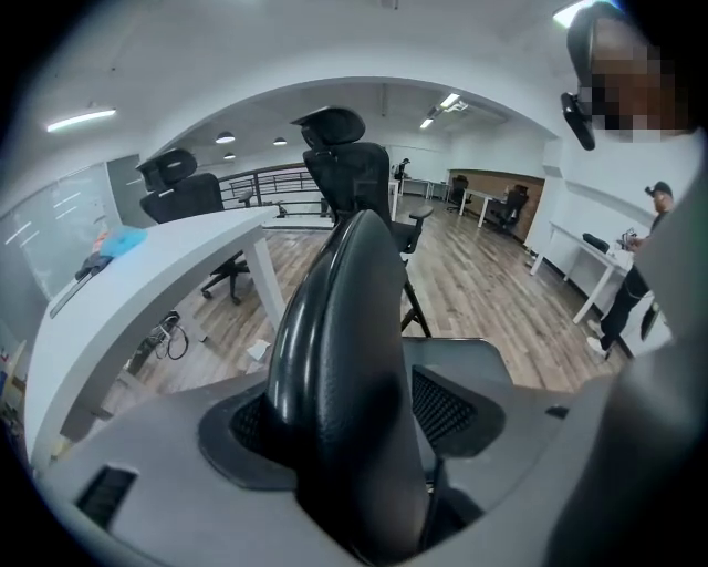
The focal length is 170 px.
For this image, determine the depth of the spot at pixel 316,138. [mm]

The z-distance from the camera to the spot at pixel 316,138 is 541 millimeters.

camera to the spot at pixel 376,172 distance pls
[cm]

The depth of the spot at pixel 376,172 is 58.2 centimeters.

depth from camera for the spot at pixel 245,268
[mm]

Seen from the camera, the spot at pixel 245,268 lies at a depth of 1431 millimeters.

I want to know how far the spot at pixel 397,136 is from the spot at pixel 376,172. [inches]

The spot at pixel 397,136 and the spot at pixel 376,172 sit about 239.4 inches from each other.

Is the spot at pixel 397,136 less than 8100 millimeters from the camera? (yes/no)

yes

